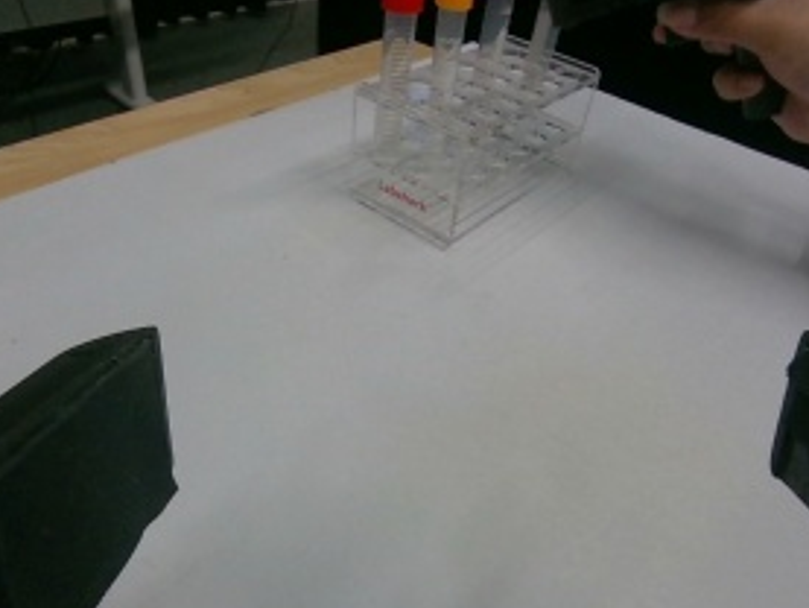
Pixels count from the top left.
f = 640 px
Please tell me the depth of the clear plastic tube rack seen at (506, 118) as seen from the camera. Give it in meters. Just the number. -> 0.357
